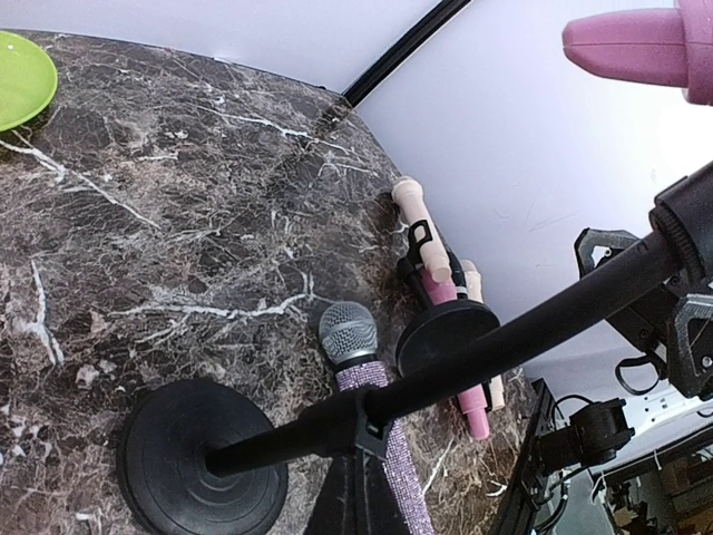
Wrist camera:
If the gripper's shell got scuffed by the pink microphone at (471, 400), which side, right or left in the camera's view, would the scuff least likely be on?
Left
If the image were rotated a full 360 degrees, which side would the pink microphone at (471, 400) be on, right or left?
Right
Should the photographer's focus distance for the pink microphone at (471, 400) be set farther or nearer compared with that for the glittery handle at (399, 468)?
Farther
